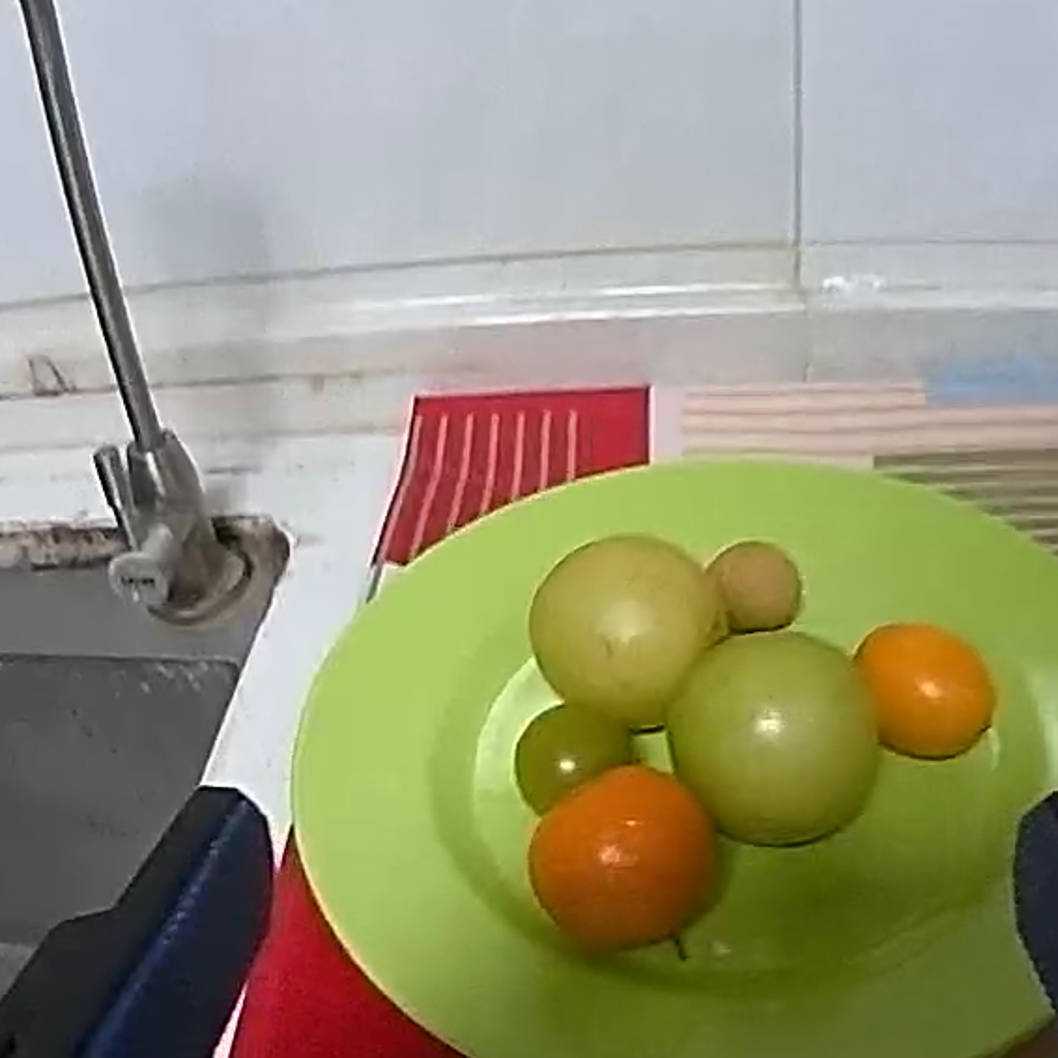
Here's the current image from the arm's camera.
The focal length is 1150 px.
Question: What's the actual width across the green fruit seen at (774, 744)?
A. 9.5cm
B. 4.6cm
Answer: B.

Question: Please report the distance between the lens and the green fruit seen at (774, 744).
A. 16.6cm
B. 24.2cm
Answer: B.

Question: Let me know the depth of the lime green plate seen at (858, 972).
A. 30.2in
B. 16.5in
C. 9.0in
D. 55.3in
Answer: C.

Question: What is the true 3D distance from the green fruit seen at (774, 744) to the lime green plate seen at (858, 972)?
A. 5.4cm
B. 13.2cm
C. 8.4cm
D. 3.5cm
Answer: A.

